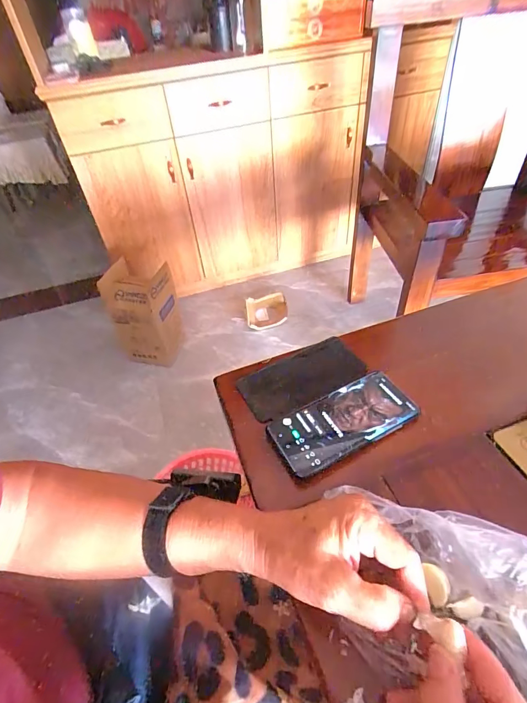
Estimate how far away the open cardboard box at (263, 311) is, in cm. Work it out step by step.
Edge pixels: (246, 316), (287, 307)
Real size ≈ 18.5 cm
Size in pixels = √((287 - 246)² + (316 - 307)²) = 42 px
Focal length ≈ 370 px
Depth = focal length · real size / size in pixels = 370 · 18.5 / 42 = 163.0 cm
